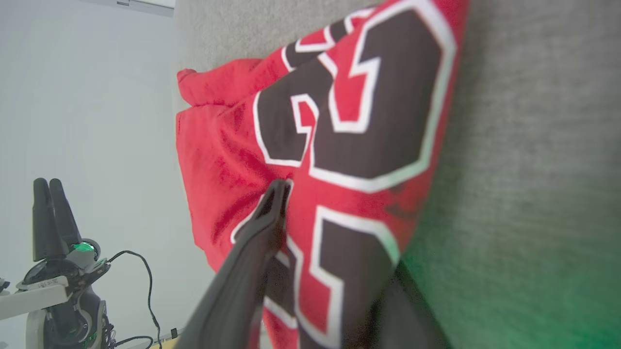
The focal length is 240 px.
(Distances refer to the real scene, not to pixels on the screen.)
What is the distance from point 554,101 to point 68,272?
396mm

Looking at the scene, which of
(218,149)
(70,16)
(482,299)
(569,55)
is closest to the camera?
(569,55)

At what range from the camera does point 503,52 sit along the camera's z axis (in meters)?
0.050

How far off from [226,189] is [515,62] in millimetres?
140

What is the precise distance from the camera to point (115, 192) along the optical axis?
31.81 inches

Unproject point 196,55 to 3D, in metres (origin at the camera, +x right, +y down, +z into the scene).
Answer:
(-0.115, -0.119, 0.239)

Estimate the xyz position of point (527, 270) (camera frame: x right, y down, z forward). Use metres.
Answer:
(0.052, 0.023, 0.054)

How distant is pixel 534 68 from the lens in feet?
0.151

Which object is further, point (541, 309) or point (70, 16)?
point (70, 16)

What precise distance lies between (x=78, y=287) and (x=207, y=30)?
12.22 inches

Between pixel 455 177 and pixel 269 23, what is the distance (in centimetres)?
11.2

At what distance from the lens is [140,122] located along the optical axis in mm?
791

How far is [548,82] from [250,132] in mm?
119

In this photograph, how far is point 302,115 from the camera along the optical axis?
100 millimetres

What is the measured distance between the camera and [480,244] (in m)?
0.061

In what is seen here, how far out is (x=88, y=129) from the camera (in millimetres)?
762

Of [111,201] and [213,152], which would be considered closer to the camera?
[213,152]

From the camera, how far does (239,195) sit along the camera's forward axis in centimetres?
13.9

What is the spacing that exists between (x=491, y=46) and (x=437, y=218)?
4.5 cm

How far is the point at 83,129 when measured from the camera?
750 millimetres

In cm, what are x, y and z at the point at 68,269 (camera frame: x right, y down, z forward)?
(-26.8, 10.8, 25.0)

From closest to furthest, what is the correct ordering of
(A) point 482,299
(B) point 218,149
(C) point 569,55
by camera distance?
1. (C) point 569,55
2. (A) point 482,299
3. (B) point 218,149

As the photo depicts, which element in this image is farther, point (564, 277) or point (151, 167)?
point (151, 167)
